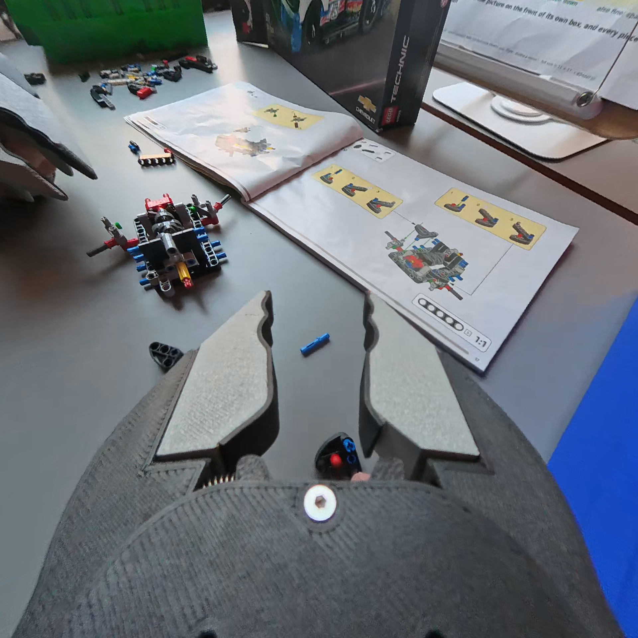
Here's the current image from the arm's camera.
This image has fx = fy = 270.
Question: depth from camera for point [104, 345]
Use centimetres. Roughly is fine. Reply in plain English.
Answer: From where the picture was taken, point [104, 345] is about 20cm away.

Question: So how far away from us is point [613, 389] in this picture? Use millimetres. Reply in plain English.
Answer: The z-distance from the camera to point [613, 389] is 157mm.

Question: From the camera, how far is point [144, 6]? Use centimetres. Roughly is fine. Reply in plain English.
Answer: In this image, the depth of point [144, 6] is roughly 45cm.

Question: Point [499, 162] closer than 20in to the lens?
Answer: Yes.

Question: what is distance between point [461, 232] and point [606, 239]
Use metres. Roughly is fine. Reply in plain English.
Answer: Measured in 3D, the distance from point [461, 232] to point [606, 239] is 0.15m.

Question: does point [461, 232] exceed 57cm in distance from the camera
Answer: No.

